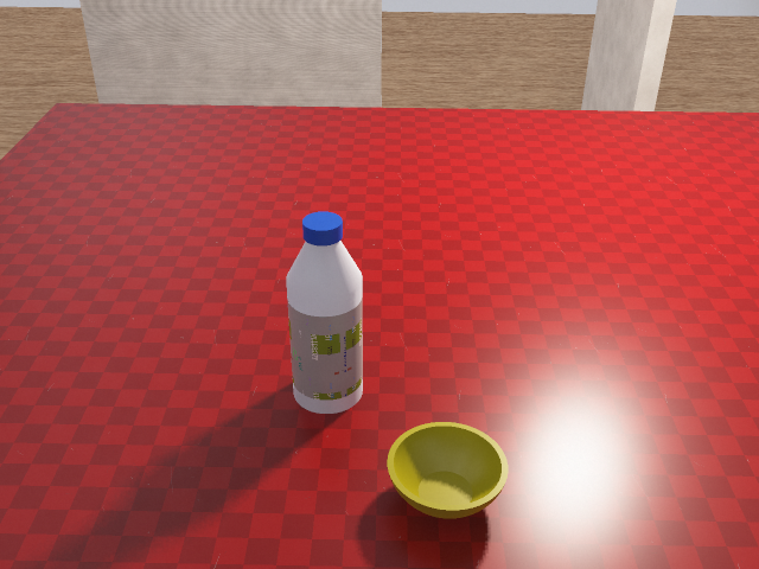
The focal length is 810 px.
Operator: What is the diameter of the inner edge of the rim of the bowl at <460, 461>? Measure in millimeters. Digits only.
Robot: 77
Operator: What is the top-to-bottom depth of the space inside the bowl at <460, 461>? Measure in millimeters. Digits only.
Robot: 29
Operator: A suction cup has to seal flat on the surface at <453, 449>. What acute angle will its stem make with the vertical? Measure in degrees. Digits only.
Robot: 53
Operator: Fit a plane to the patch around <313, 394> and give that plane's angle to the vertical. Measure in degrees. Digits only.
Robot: 1
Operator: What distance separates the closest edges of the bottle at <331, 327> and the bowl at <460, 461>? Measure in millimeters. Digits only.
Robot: 77
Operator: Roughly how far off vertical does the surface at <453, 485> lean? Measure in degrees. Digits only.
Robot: 90
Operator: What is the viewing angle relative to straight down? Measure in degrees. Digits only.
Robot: 57
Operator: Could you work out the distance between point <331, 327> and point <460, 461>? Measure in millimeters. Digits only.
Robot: 141
